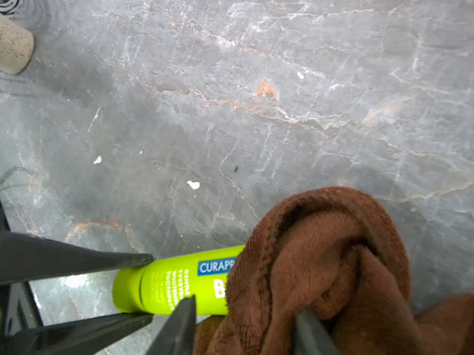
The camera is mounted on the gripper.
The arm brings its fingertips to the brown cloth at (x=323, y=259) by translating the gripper 31 millimeters to the right, 16 millimeters up and 8 millimeters forward.
